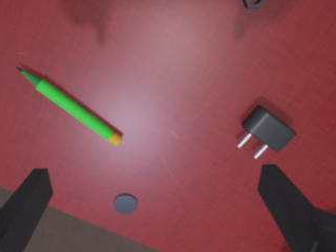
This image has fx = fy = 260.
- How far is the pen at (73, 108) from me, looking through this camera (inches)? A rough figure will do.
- About 8 inches
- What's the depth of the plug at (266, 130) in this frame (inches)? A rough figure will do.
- About 8 inches
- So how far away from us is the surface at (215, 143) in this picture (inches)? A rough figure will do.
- About 9 inches
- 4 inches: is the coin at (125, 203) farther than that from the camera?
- Yes
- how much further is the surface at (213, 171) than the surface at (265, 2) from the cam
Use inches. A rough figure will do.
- About 2 inches
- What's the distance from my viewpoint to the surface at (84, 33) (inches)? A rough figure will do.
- About 8 inches
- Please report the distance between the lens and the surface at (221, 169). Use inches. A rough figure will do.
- About 10 inches
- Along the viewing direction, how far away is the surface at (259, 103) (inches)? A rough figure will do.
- About 9 inches
